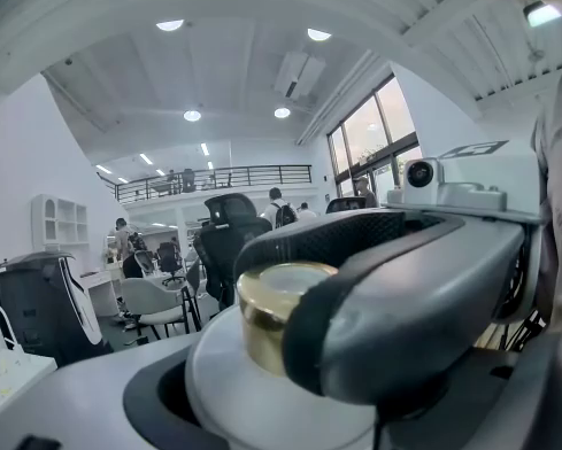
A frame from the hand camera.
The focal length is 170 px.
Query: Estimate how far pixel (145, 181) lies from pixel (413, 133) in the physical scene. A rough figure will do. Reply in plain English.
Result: In the real scene, pixel (413, 133) and pixel (145, 181) are separated by 333 inches, point to point.
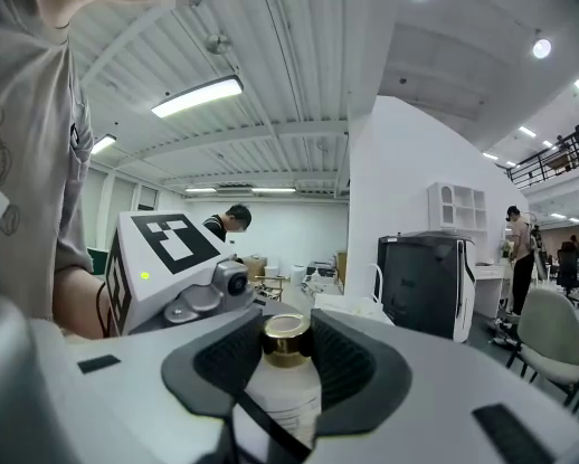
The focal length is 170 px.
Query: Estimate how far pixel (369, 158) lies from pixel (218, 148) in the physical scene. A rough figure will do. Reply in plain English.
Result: In the real scene, pixel (218, 148) and pixel (369, 158) are separated by 106 inches, point to point.
